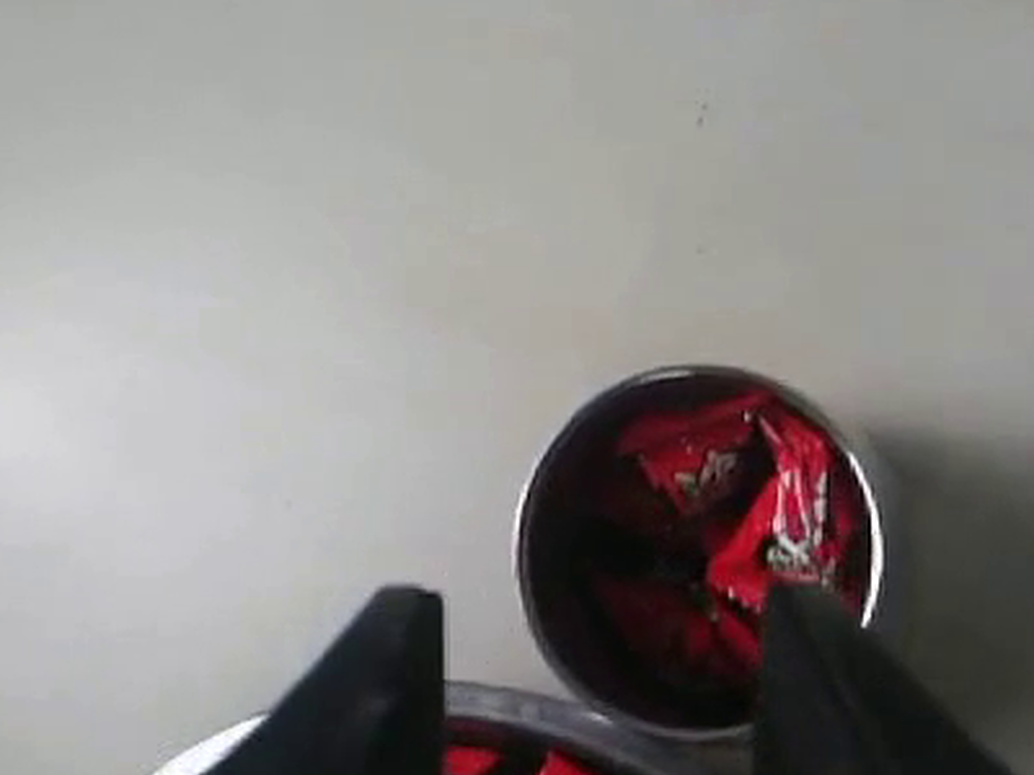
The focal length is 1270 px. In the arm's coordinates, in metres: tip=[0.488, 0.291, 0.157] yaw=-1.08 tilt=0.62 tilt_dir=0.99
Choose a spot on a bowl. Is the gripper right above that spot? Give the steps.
Bowl: pixel (580, 647)
Spot straight below the gripper: (843, 615)
Offset right in the picture ≈ -0.040 m
Offset up in the picture ≈ -0.005 m
Picture right, in the arm's axes = (cos(yaw), sin(yaw)) = (cos(-1.08), sin(-1.08)) = (0.471, -0.882)
Picture up, in the arm's axes = (-sin(yaw), cos(yaw)) = (0.882, 0.471)
Move = offset right × picture right + offset up × picture up = -0.040 × (0.471, -0.882) + (-0.005) × (0.882, 0.471) = (-0.023, 0.033) m
Target = tip + move = (0.488, 0.291) + (-0.023, 0.033) = (0.465, 0.324) m
Distance to move = √((-0.023)² + 0.033²) = 0.040 m
Lined up (within 0.02 m)? 0.040 ≥ 0.02, so no
